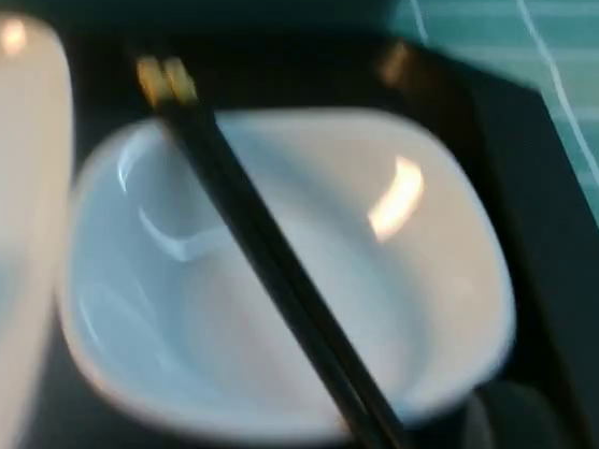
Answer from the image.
Work out how far the spot at (x=182, y=37) is from the camera's viewpoint. Answer in m. Just the number. 0.399
Can you tell if the spot at (x=545, y=47) is more than 0.3 meters away from the camera? (Y/N) Y
What's the z-distance of the spot at (x=127, y=109) from the camera in m? Just the number. 0.374
From where the camera stands, is the spot at (x=413, y=68) or the spot at (x=478, y=283) closer? spot at (x=478, y=283)
Estimate how far from the lens the spot at (x=143, y=363) is. Answer in m. Just the number. 0.263
What's the depth of the spot at (x=160, y=52) in this frame in m? Just the number. 0.392
The spot at (x=160, y=52) and the spot at (x=478, y=283): distance in m? Just the number. 0.181
